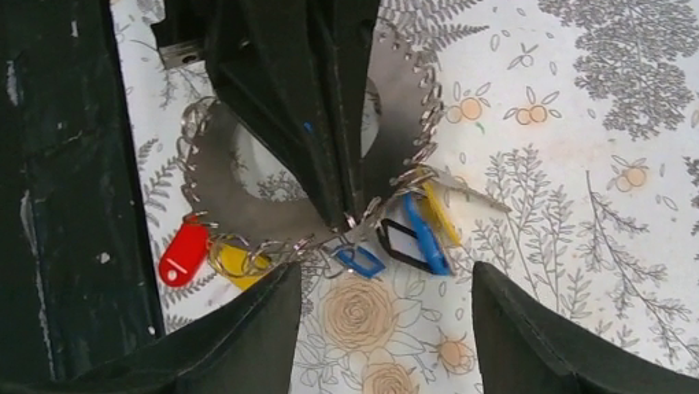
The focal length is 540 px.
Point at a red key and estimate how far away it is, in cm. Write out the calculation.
Location: (187, 253)
Edges: (168, 244), (201, 265)
Span in pixels = sqrt((201 - 168)^2 + (265 - 244)^2) = 39 px
True span ≈ 2.2 cm
Distance from the camera = focal length * true span / span in pixels = 540 * 2.2 / 39 = 30.5 cm
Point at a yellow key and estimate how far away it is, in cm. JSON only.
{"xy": [436, 213], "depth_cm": 28.8}
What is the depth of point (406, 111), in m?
0.26
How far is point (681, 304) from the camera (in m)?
0.27
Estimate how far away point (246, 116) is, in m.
0.23
